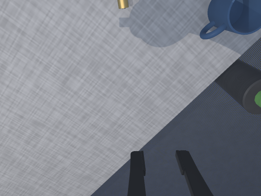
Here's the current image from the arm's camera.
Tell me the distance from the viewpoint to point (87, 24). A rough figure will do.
37 centimeters

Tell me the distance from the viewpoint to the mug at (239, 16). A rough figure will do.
37 centimeters

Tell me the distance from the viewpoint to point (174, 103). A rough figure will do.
45 centimeters

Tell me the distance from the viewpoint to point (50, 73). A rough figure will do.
42 centimeters

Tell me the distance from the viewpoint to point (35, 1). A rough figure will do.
35 centimeters

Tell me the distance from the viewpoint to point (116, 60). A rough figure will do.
41 centimeters

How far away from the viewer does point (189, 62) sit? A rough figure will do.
41 centimeters

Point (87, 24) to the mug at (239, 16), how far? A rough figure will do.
29 centimeters

